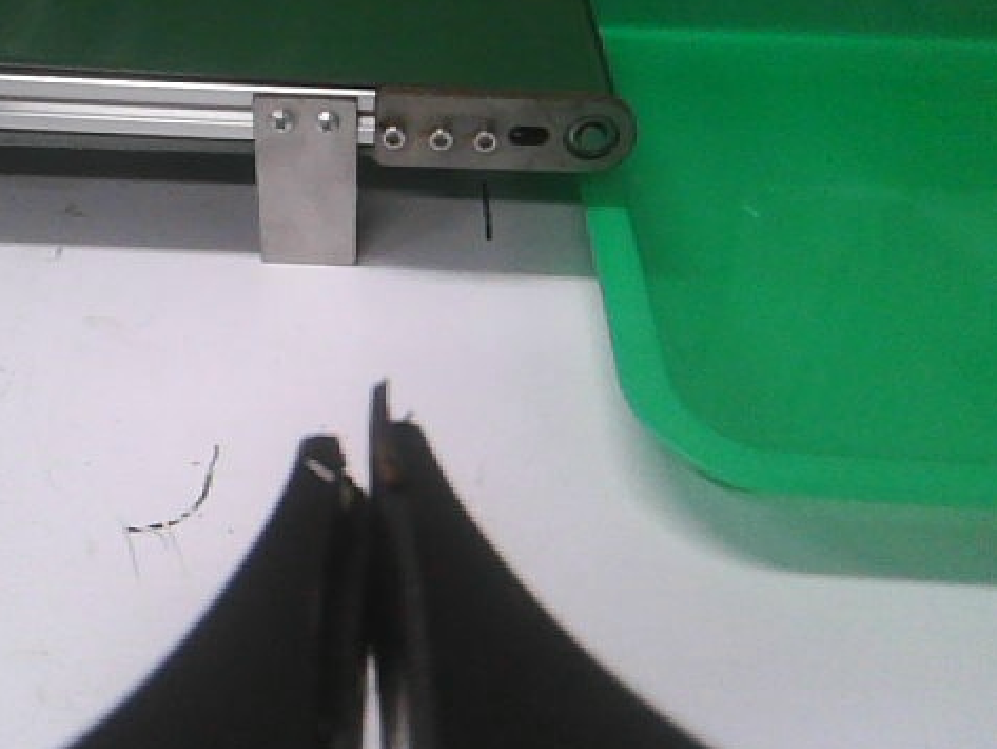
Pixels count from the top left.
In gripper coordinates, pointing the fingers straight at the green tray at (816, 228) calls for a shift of 169 millimeters to the right and 65 millimeters down.
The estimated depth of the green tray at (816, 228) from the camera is 385 millimeters.
